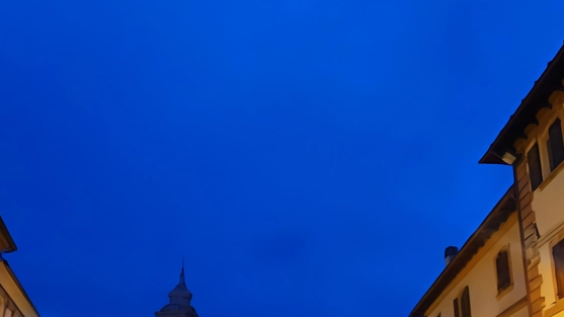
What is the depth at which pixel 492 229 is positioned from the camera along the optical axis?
18.3m

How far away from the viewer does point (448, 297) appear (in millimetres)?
24698

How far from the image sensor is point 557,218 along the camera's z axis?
12847 millimetres

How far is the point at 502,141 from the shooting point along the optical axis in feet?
50.8

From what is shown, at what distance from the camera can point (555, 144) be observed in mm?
13427

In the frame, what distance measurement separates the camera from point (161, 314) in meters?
60.5

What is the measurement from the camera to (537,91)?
13.6m
